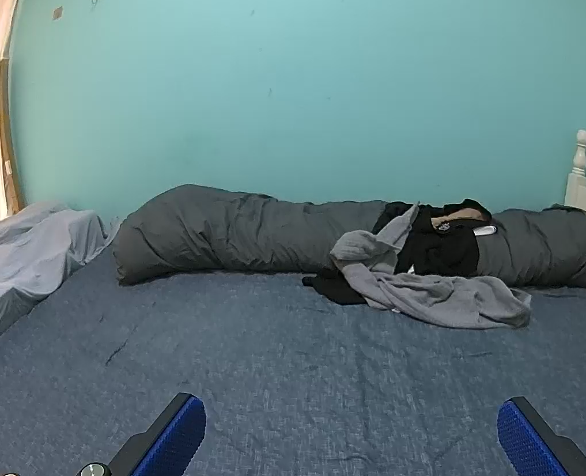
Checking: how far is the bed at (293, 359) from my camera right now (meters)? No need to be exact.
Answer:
about 0.73 meters
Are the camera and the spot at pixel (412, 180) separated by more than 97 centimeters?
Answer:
yes
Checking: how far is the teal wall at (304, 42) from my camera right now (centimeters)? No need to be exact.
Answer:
about 121 centimeters
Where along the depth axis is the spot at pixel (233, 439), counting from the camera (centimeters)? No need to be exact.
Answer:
about 53 centimeters
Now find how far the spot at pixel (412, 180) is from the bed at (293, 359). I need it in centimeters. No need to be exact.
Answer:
about 89 centimeters
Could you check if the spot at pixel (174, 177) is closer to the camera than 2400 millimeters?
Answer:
yes
